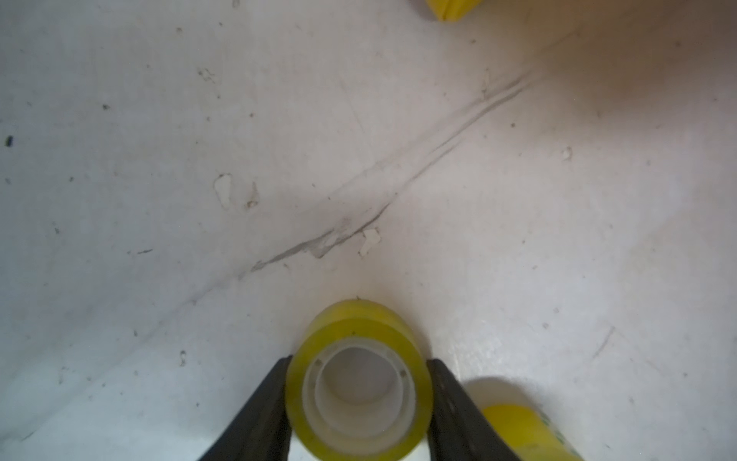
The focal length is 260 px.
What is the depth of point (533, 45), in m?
0.089
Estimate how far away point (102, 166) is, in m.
0.094
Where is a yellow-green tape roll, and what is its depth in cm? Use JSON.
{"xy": [359, 385], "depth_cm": 9.7}
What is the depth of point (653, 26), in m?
0.088
